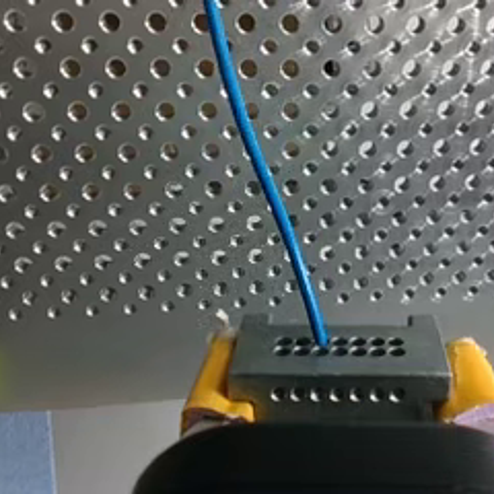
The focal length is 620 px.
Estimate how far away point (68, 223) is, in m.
0.319
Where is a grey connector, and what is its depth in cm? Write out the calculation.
Pixel: (332, 357)
Endpoints: (229, 368), (447, 368)
Size in pixels = 447 - 229 = 218 px
True size: about 4.2 cm
Depth = focal length * true size / size in pixels = 620 * 4.2 / 218 = 11.9 cm
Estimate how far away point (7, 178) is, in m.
0.304
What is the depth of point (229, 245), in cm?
33.9
